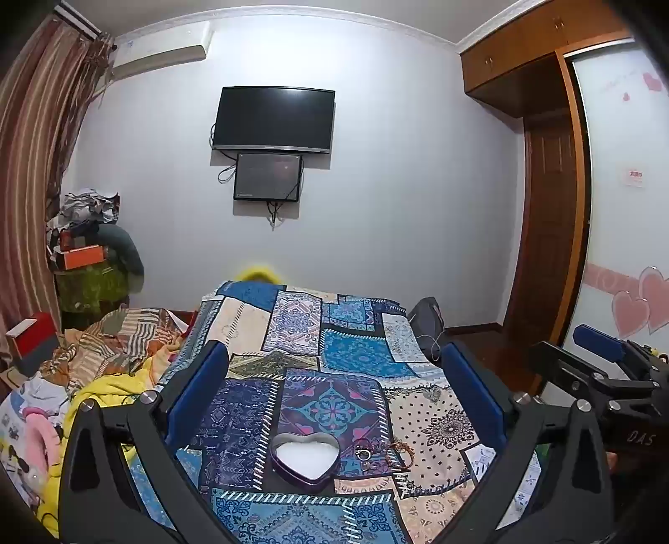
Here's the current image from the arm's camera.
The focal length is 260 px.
Operator: What's the distance between point (200, 183) and point (310, 340)? Measure in m. Digits only.
Robot: 1.27
Operator: What is the distance between the camera and point (497, 89)? Measure in m. Digits only.
Robot: 1.31
Operator: Which is further off, point (310, 340) or point (226, 229)?
Robot: point (226, 229)
Operator: Which is further into the scene, point (277, 411) or point (169, 242)?
Robot: point (169, 242)
